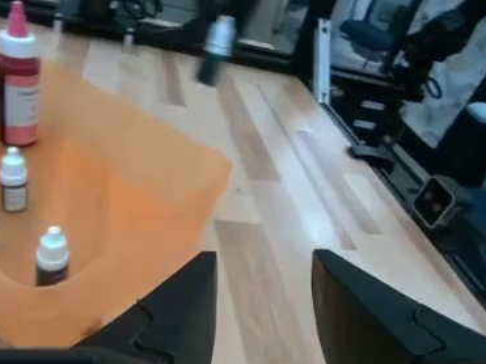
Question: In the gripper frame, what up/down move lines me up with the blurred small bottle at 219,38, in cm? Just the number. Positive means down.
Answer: -5.9

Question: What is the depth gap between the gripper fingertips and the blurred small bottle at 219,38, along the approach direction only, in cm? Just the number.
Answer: 22.6

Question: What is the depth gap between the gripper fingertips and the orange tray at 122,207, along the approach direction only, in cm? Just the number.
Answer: 23.8

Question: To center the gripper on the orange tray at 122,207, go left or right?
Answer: left

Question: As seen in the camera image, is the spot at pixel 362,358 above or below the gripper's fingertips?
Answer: Below

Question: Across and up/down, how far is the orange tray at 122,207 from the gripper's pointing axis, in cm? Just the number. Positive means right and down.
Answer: (-10.1, 7.5)

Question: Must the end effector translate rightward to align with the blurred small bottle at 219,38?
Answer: No

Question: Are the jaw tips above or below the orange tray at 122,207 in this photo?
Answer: Below

